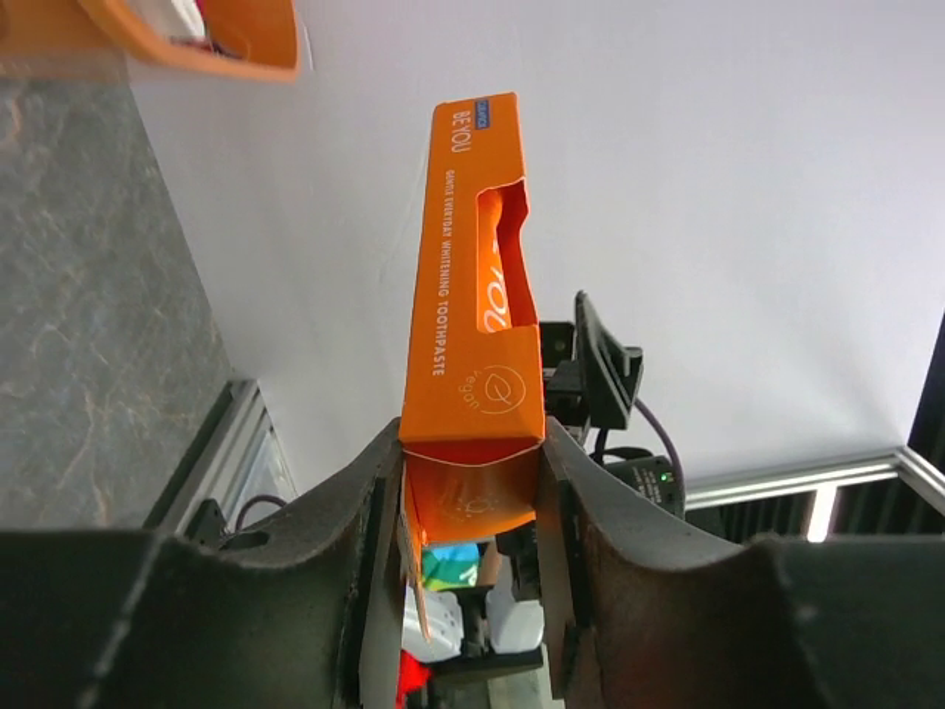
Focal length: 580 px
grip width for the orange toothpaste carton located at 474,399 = 3.1 centimetres
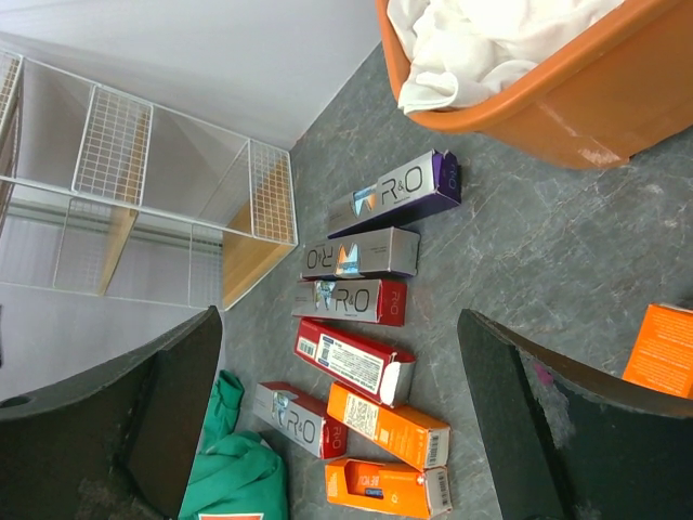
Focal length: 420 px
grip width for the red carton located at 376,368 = 5.5 centimetres
